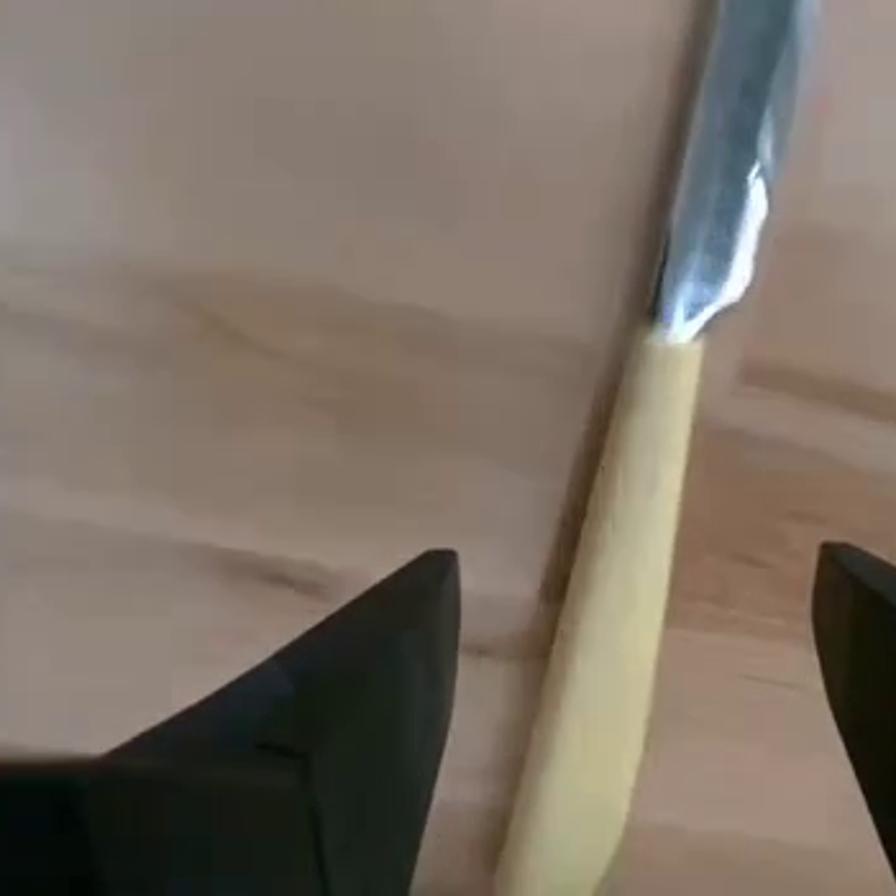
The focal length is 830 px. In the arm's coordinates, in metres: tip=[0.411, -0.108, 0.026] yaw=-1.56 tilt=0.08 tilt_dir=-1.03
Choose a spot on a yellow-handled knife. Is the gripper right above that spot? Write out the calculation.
Yellow-handled knife: pixel (605, 615)
Going straight down, the gripper lands at: (611, 509)
Gap right in the picture ≈ -0.001 m
Gap up in the picture ≈ -0.019 m
Picture right, in the arm's axes = (cos(yaw), sin(yaw)) = (cos(-1.56), sin(-1.56)) = (0.011, -1.000)
Picture up, in the arm's axes = (-sin(yaw), cos(yaw)) = (1.000, 0.011)
Move = gap right × picture right + gap up × picture up = -0.001 × (0.011, -1.000) + (-0.019) × (1.000, 0.011) = (-0.019, 0.001) m
Target = tip + move = (0.411, -0.108) + (-0.019, 0.001) = (0.392, -0.107) m
Distance to move = √((-0.019)² + 0.001²) = 0.019 m
Lined up (within 0.02 m)? 0.019 < 0.02, so yes
